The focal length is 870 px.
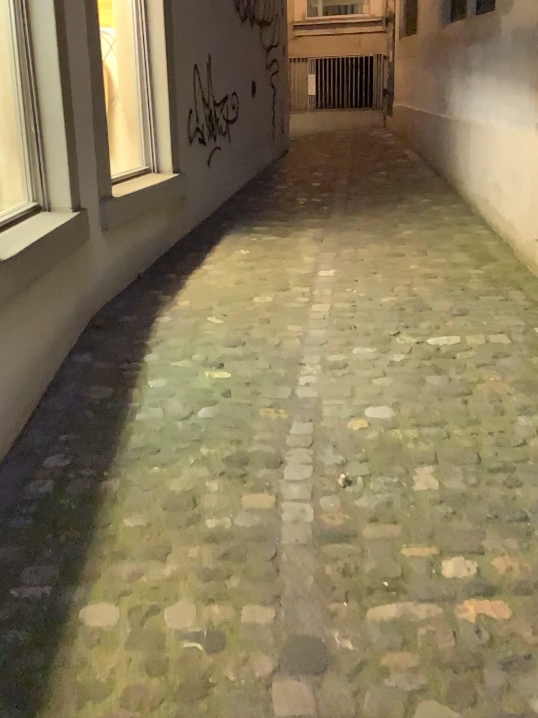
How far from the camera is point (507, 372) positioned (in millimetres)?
3124

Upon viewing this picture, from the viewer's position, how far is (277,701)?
1.77m

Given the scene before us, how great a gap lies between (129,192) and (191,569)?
2.63 metres

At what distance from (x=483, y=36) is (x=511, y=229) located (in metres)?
1.20

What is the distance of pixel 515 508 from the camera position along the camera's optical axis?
233 centimetres

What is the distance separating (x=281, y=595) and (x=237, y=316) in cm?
186

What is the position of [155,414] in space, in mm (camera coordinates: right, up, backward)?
(-382, -184, -2923)

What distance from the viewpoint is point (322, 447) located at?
2.70 m

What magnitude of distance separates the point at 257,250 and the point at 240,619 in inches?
119

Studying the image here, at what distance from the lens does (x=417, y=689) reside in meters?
1.79

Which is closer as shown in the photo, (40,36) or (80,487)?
(80,487)

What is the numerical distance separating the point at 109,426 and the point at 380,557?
1.07 metres

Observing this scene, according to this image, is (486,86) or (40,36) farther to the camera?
(486,86)

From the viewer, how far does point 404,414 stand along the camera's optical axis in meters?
2.87

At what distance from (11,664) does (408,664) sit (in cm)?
83

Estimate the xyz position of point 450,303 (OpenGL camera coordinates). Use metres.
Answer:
(0.79, 0.24, -3.83)

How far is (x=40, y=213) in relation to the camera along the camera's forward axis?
338cm

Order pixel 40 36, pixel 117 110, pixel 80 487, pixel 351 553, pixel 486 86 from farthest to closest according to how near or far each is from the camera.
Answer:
1. pixel 486 86
2. pixel 117 110
3. pixel 40 36
4. pixel 80 487
5. pixel 351 553

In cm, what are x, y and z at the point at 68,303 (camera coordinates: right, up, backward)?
(-79, 22, -343)

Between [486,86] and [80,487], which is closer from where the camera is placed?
[80,487]

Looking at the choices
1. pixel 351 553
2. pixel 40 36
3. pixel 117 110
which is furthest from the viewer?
pixel 117 110

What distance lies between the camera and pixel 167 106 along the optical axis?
15.5 feet

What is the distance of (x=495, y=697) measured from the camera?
1757 millimetres
